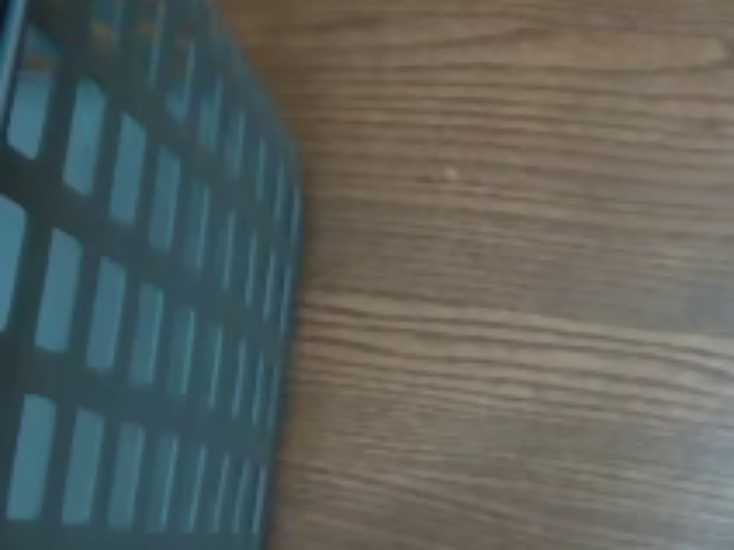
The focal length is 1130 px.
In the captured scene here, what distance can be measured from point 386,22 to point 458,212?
9.3 centimetres

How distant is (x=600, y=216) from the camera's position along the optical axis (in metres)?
0.440

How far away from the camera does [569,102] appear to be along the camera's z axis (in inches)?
17.96

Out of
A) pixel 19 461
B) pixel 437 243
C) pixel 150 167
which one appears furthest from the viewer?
pixel 437 243

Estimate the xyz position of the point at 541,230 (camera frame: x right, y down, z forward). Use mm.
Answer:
(71, -18, 446)

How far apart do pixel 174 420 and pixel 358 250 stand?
0.157 m

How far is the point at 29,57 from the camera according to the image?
0.912 ft

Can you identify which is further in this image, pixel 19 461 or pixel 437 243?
pixel 437 243

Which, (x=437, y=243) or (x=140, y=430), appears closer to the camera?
(x=140, y=430)

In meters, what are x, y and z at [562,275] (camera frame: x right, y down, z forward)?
(0.078, 0.000, 0.439)

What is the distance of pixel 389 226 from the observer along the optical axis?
0.465 metres

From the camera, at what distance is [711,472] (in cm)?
40.3

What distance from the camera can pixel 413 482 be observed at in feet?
1.427

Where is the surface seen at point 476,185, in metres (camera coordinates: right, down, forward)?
(0.046, -0.036, 0.458)

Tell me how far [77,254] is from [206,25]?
98 millimetres

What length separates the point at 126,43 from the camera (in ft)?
0.927

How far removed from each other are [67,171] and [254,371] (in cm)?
14.6

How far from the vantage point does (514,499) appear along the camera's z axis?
0.422m

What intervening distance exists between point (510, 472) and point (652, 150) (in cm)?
14.0

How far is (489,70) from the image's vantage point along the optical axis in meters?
0.470

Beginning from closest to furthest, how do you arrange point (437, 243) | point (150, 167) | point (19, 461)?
point (19, 461) → point (150, 167) → point (437, 243)

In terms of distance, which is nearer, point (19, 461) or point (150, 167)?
point (19, 461)

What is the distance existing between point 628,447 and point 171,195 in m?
0.199
